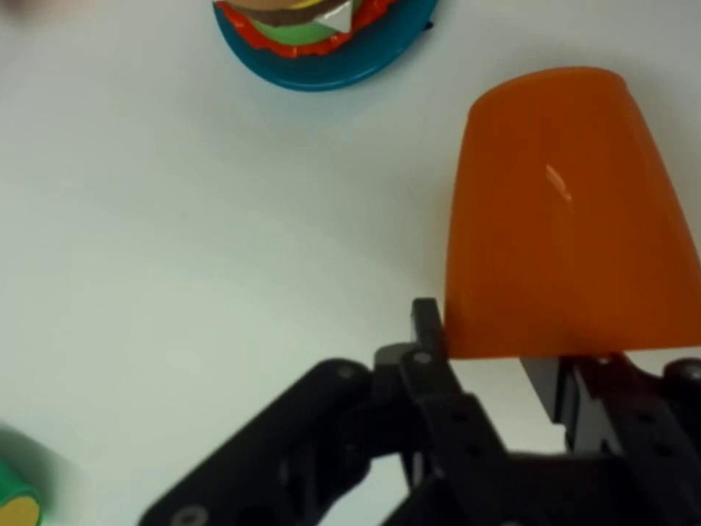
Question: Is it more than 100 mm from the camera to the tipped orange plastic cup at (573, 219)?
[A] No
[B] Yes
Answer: [B]

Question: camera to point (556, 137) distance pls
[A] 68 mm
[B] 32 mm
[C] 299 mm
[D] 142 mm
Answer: [D]

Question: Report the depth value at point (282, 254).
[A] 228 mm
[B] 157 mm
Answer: [A]

